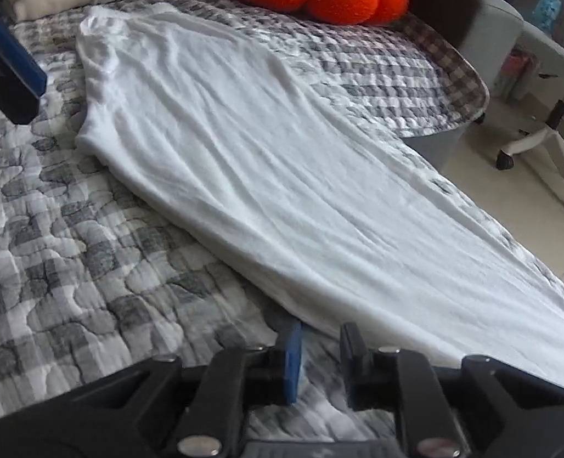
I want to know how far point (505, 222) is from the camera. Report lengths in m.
1.024
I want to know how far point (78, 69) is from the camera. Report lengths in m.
0.294
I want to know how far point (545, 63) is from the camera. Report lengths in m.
1.008
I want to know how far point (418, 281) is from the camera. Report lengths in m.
0.213
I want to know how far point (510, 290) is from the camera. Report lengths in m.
0.224
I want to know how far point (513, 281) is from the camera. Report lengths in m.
0.231
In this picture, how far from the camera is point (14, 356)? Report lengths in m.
0.139
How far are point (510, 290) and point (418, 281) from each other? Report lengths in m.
0.069
